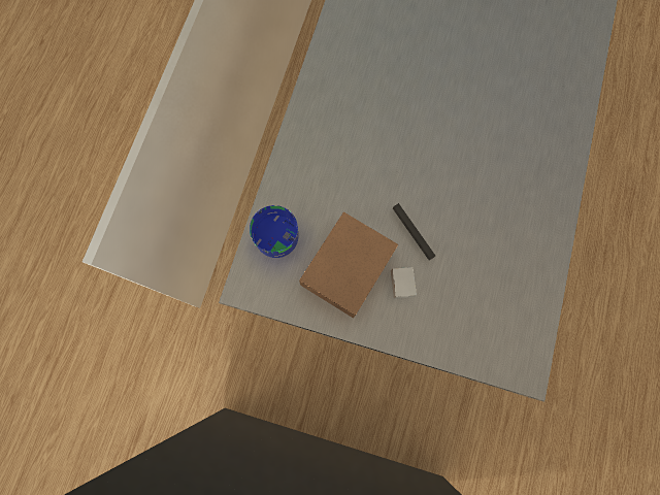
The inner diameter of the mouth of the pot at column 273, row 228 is 4 inches.
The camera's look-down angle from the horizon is 77 deg.
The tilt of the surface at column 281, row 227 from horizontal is 0 deg.
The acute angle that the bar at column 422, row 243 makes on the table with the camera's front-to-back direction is 38 deg.
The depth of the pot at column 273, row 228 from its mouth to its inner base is 3 inches.
